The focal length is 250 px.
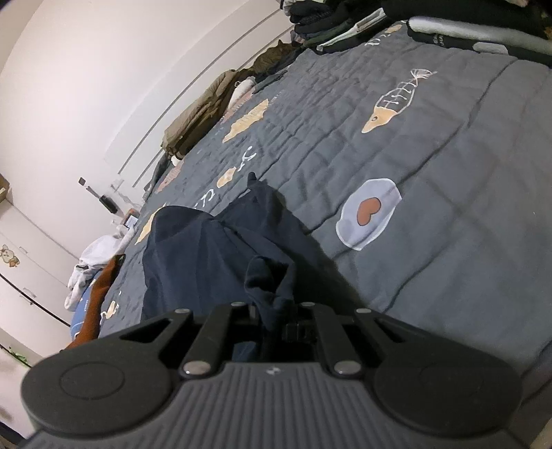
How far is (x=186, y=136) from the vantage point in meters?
1.349

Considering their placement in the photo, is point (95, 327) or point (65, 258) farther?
point (65, 258)

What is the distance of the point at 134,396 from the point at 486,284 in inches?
6.34

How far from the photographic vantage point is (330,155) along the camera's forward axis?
0.978ft

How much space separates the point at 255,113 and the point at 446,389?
2.902ft

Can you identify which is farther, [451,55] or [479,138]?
[451,55]

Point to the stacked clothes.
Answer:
(422, 12)

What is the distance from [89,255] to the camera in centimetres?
108.5

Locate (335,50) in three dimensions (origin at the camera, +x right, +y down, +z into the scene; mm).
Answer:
(198, -565, 642)

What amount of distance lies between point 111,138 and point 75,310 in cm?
126.8

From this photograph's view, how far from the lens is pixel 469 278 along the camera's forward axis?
0.113 metres

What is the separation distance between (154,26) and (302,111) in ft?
5.416

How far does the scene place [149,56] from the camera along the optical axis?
1.314 metres

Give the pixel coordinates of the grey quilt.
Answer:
[431, 207]

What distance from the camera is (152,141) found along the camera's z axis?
160.1 cm

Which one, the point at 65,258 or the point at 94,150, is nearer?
the point at 94,150

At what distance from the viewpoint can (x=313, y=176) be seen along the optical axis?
11.80 inches

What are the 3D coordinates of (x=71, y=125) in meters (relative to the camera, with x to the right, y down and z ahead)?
(-1.582, -0.832, 1.431)

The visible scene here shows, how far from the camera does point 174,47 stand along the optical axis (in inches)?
52.05
